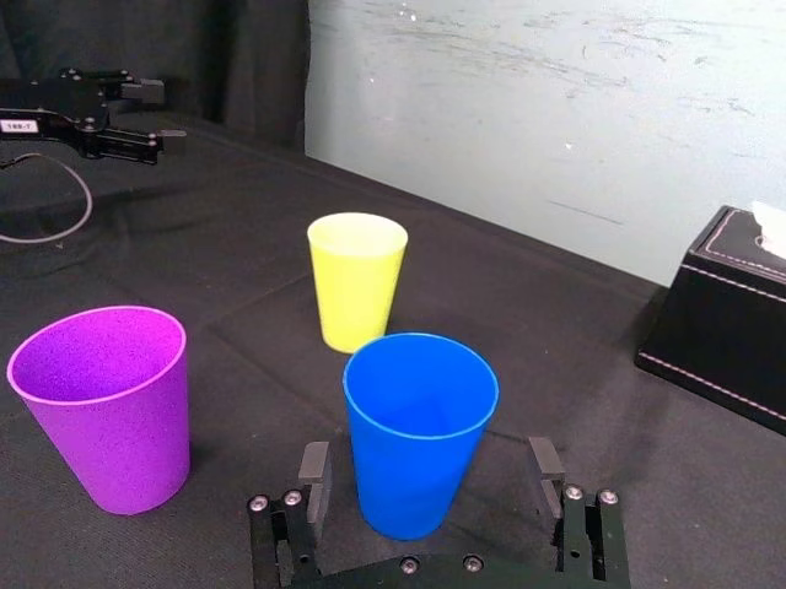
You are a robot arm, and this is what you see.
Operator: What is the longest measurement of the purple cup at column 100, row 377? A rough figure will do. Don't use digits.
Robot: nine centimetres
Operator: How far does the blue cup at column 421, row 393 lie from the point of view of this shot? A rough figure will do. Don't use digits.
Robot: twenty-four centimetres
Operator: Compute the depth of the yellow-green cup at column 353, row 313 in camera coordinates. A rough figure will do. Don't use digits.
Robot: thirty-one centimetres
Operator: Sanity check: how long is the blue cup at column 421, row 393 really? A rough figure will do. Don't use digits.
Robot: nine centimetres
